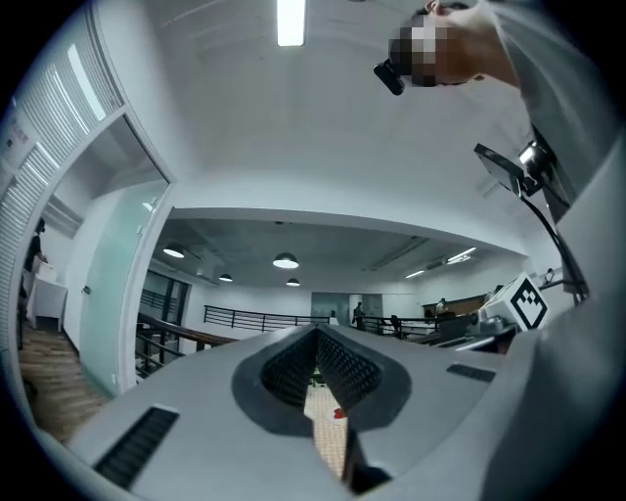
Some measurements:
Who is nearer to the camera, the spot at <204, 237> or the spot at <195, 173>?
spot at <195, 173>

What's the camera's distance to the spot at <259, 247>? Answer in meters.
5.39

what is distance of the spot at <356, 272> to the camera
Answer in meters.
7.39

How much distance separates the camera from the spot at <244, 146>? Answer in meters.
1.79

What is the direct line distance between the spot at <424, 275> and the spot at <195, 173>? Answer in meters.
9.49

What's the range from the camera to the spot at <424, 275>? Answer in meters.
6.78

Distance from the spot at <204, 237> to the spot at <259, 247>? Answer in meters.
2.06

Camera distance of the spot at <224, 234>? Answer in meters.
4.48

